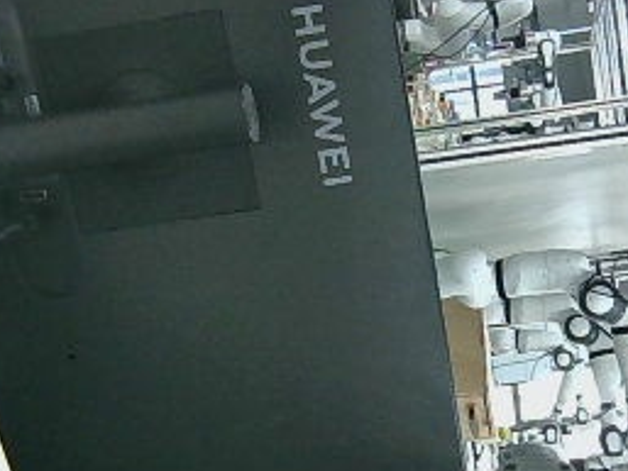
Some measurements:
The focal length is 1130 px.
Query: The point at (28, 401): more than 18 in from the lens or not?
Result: Yes.
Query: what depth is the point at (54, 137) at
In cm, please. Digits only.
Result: 63.4
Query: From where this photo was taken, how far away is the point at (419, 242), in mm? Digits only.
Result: 681
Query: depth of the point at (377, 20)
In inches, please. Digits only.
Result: 26.1
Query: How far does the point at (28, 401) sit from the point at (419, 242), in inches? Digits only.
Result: 11.4
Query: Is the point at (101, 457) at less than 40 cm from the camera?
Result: No.
